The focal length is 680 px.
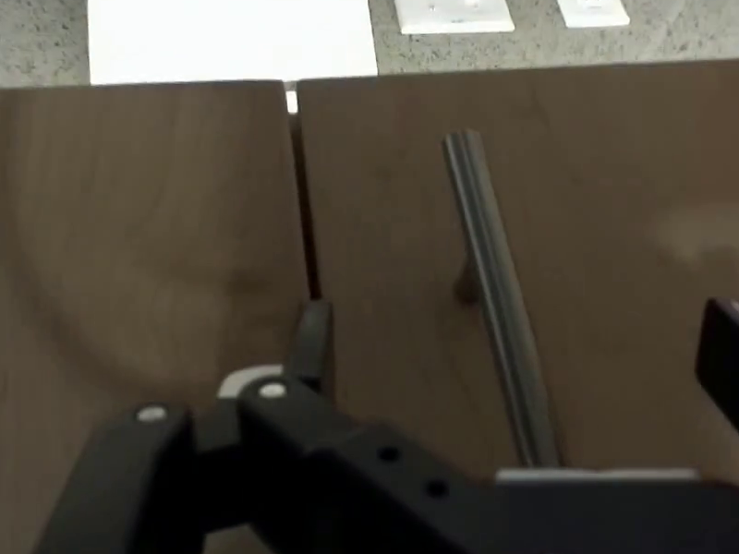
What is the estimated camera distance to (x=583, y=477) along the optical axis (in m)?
0.096

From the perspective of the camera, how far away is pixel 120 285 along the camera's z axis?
201mm

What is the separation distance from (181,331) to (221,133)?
0.235 feet

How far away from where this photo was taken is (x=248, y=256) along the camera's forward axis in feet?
0.683

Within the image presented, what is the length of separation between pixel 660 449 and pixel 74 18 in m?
0.643

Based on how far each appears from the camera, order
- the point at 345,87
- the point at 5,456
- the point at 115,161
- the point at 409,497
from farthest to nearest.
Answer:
the point at 345,87 > the point at 115,161 > the point at 5,456 > the point at 409,497

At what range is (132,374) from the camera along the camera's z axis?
0.189 m

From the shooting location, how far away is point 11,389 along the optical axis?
0.609ft

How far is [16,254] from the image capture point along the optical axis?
0.203 m

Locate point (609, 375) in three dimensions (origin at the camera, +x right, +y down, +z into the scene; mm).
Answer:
(70, 29, 197)

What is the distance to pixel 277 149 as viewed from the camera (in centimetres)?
22.7

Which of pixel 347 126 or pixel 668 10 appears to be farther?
pixel 668 10

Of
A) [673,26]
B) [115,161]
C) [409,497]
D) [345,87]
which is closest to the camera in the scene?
[409,497]

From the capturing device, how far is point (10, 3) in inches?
25.16

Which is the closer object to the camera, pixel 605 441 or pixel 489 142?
pixel 605 441

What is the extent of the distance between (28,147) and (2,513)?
112 mm

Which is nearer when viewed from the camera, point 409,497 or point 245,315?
point 409,497

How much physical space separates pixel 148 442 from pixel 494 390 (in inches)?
4.51

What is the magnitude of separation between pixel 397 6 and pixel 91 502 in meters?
0.664

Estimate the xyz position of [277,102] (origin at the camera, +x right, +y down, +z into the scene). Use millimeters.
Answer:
(-32, -61, 237)

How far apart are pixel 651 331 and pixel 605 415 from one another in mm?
32

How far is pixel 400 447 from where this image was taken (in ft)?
0.306

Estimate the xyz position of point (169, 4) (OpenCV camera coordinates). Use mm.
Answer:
(-181, -248, 617)
